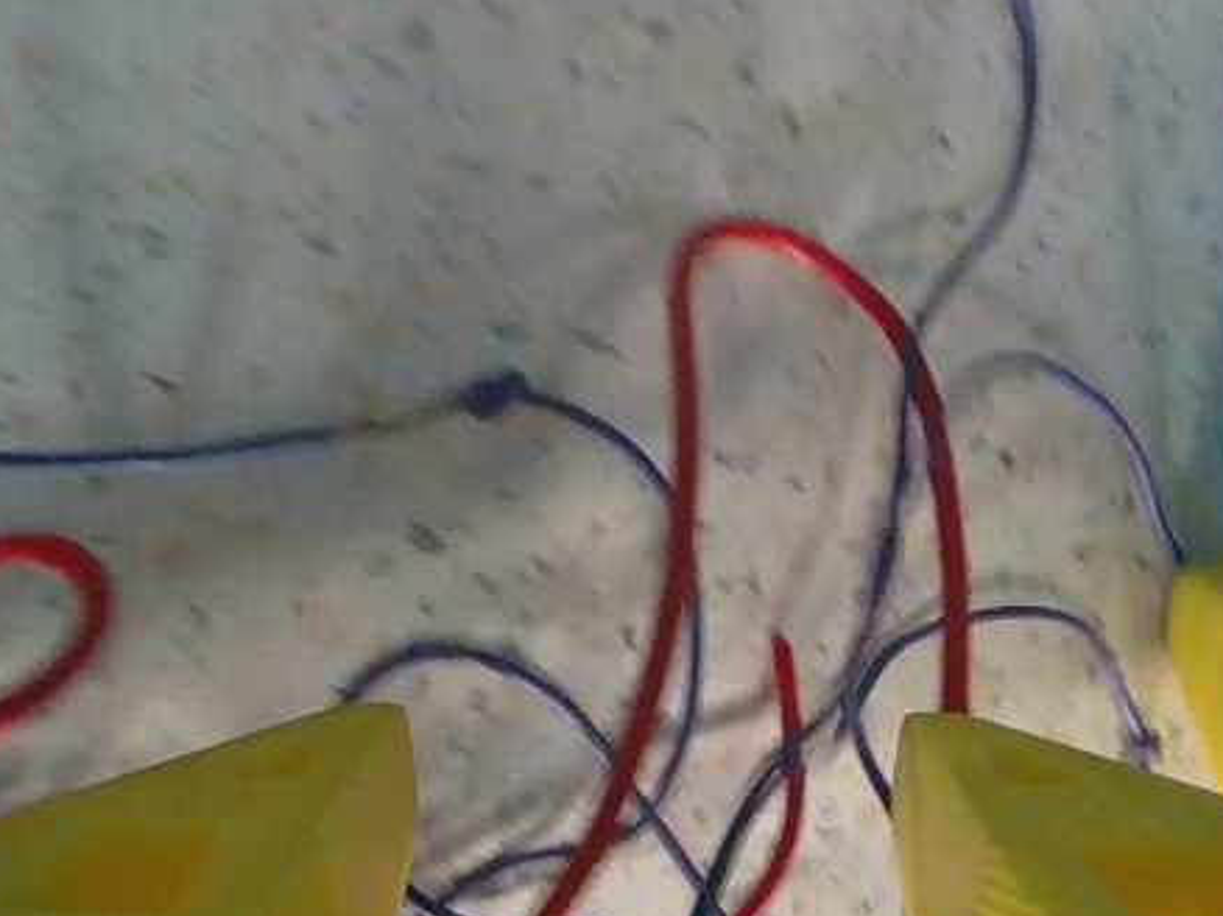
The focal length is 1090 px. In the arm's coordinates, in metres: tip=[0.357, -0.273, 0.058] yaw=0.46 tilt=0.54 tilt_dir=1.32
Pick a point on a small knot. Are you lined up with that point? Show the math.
Small knot: pixel (484, 397)
Spot straight below the gripper: (525, 624)
Gap right in the picture ≈ -0.005 m
Gap up in the picture ≈ 0.029 m
Picture right, in the arm's axes = (cos(yaw), sin(yaw)) = (cos(0.46), sin(0.46)) = (0.896, 0.444)
Picture up, in the arm's axes = (-sin(yaw), cos(yaw)) = (-0.444, 0.896)
Move = gap right × picture right + gap up × picture up = -0.005 × (0.896, 0.444) + 0.029 × (-0.444, 0.896) = (-0.017, 0.024) m
Target = tip + move = (0.357, -0.273) + (-0.017, 0.024) = (0.340, -0.249) m
Length of the move = √((-0.017)² + 0.024²) = 0.029 m
Lined up (within 0.02 m)? 0.029 ≥ 0.02, so no
